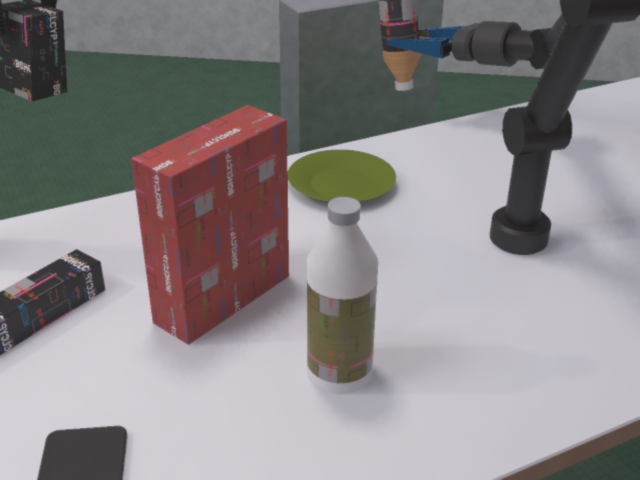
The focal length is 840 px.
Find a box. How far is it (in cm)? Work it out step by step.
Position in the image: (214, 220)
Opposite edges: (206, 124), (231, 315)
Size in the image = sqrt((231 - 206)**2 + (315 - 124)**2) = 193 px
Real size ~ 21.8 cm
Depth = focal length * real size / size in the image = 840 * 21.8 / 193 = 94.9 cm
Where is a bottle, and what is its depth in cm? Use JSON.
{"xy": [395, 29], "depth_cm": 136.0}
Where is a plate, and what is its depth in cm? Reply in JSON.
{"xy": [341, 175], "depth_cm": 122.2}
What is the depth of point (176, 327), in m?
0.911
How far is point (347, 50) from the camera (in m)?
2.377
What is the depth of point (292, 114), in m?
2.456
